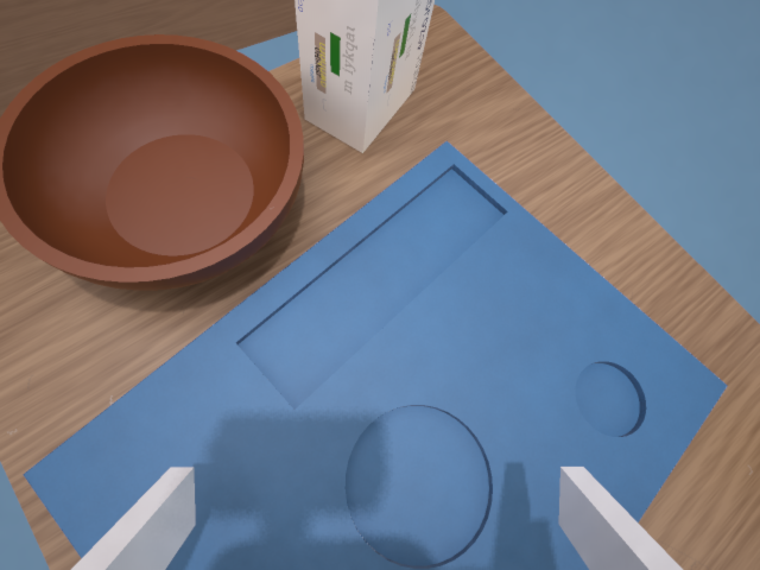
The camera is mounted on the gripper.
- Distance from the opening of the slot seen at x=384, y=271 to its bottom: 4 mm
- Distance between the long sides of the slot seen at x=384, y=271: 32 mm
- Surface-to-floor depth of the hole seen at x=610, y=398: 4 mm
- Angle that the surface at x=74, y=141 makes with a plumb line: 37°
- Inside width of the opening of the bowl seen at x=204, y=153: 93 mm
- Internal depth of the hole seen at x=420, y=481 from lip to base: 4 mm
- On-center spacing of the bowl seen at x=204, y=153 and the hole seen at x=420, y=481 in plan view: 145 mm
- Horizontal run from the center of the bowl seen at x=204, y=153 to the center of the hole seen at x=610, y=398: 186 mm
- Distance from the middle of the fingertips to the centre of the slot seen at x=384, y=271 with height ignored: 77 mm
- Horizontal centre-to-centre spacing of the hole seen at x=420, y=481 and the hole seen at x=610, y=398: 78 mm
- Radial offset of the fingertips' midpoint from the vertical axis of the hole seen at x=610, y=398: 94 mm
